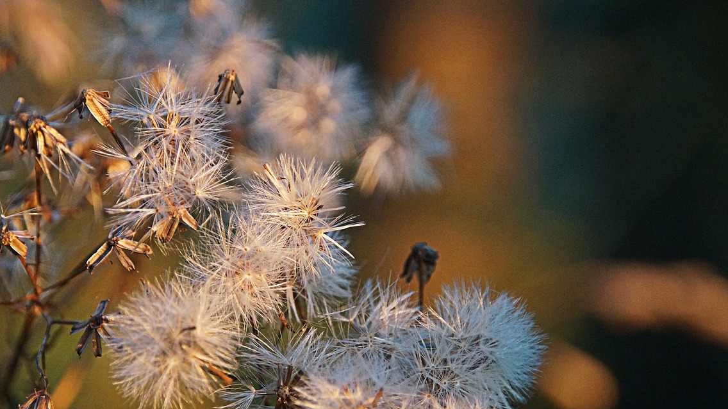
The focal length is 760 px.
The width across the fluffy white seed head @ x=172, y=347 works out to 1.5 cm.
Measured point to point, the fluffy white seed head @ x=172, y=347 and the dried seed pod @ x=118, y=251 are 1.4 cm apart.
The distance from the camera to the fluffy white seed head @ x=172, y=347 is 9.7 cm.
